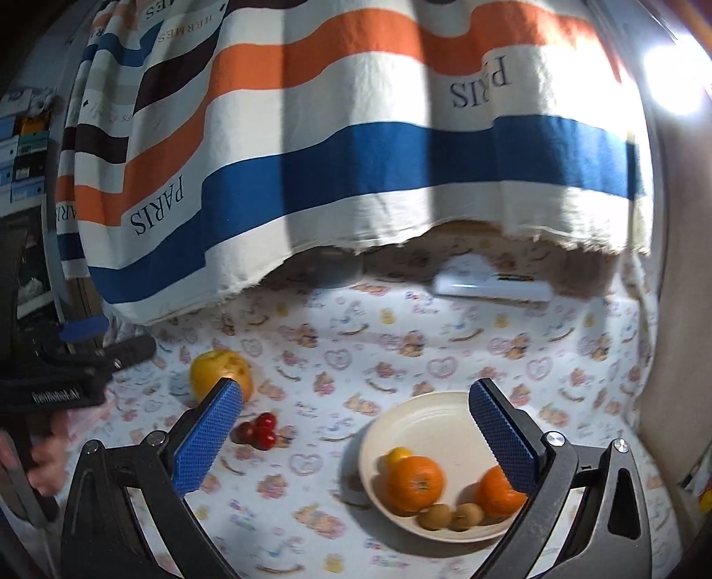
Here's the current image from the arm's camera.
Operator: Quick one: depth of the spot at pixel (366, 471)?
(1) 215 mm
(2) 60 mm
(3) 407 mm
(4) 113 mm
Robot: 1
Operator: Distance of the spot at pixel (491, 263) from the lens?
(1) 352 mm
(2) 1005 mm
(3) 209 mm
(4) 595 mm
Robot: 1
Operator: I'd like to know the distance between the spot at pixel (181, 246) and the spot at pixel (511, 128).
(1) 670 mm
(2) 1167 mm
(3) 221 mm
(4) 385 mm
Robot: 4
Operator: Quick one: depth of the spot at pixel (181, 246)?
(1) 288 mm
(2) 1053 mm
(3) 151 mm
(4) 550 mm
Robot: 1
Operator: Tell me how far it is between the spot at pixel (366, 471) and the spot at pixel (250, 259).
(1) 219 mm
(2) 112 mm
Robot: 1
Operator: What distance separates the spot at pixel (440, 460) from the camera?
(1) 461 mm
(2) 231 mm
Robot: 2
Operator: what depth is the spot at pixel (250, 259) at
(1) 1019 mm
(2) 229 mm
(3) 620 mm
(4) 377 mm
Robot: 2
